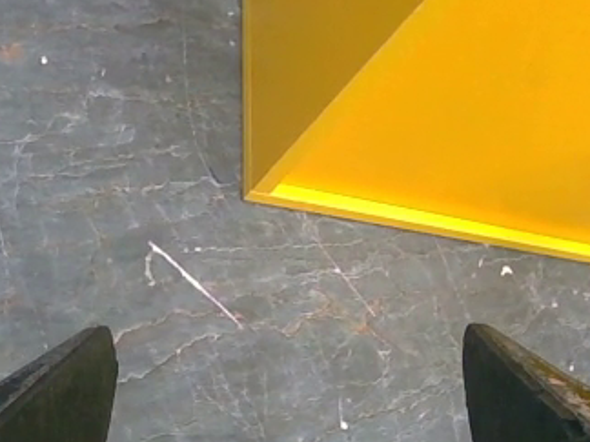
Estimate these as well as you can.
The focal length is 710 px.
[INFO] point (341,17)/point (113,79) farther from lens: Point (113,79).
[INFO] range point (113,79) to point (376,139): 6.3in.
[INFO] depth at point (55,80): 16.0in.
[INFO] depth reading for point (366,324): 17.0in.
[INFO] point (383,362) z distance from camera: 16.8in.
